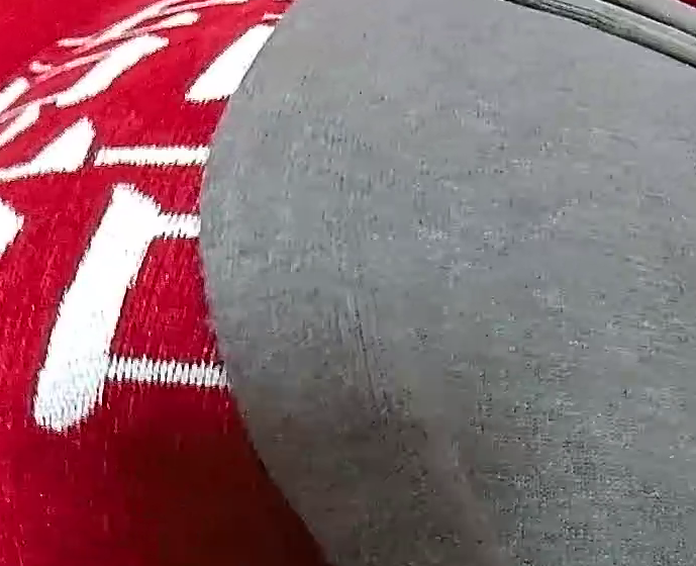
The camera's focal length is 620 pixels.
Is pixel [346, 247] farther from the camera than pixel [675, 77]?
nope
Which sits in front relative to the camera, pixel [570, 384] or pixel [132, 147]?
pixel [570, 384]
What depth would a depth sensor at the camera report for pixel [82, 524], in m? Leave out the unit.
0.110
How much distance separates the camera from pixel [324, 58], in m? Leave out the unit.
0.177
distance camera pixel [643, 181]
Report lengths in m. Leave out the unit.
0.157
